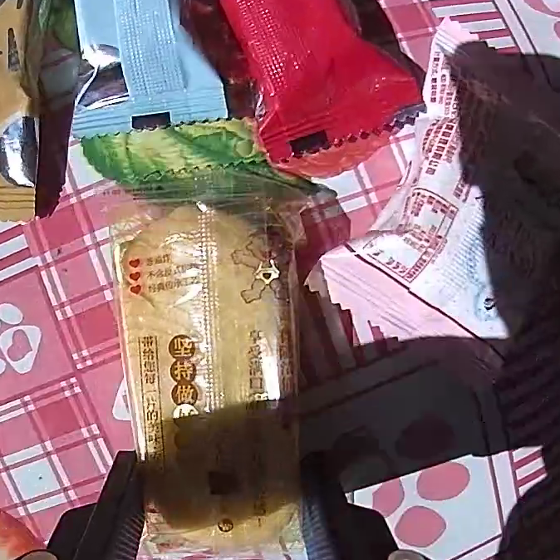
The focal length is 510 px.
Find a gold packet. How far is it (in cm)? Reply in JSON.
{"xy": [207, 287], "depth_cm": 10.7}
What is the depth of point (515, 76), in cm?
12.1
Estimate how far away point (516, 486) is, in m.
0.132
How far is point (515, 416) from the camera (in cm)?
13.0
